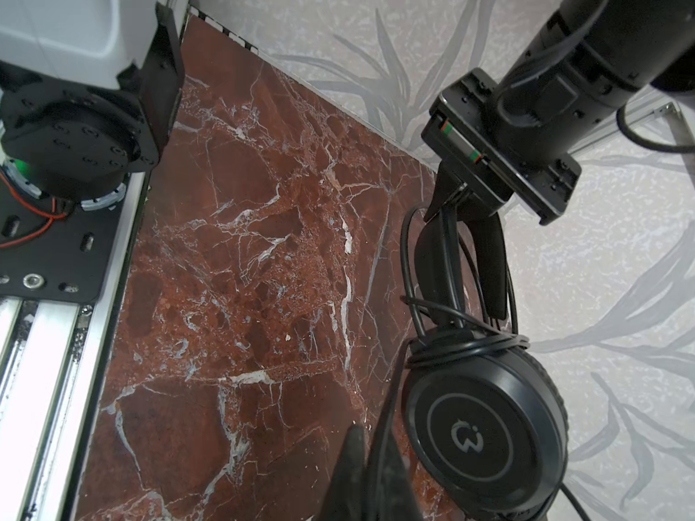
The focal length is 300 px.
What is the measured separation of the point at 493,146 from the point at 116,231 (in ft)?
0.99

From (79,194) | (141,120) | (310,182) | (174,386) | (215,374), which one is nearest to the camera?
(141,120)

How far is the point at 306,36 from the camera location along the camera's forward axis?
48.7 centimetres

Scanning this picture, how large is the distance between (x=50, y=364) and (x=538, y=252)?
2.688ft

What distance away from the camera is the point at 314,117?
46.5 cm

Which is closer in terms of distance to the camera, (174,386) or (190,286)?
(174,386)

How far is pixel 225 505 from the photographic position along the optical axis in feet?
0.86

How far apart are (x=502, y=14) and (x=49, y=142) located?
564 millimetres

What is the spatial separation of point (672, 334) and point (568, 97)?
614 mm

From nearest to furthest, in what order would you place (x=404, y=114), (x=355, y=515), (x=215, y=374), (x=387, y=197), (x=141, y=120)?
(x=355, y=515), (x=141, y=120), (x=215, y=374), (x=387, y=197), (x=404, y=114)

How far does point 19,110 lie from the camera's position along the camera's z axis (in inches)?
6.31

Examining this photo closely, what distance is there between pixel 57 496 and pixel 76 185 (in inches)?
7.76

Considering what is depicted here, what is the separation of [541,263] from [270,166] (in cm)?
63.7

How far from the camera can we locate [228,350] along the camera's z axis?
0.980 ft

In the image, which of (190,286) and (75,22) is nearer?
(75,22)

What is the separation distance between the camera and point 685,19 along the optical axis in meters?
0.12

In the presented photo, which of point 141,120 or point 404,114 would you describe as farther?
point 404,114

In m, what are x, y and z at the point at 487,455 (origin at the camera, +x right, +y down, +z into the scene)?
(0.089, 0.114, 0.184)

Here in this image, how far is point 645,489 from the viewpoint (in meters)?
0.48

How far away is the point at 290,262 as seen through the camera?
0.37 metres

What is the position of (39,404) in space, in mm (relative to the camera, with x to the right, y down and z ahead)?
(-207, 91, 217)

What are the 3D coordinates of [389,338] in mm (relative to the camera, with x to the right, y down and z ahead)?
(62, 105, 432)

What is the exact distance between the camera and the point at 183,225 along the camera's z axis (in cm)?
30.7
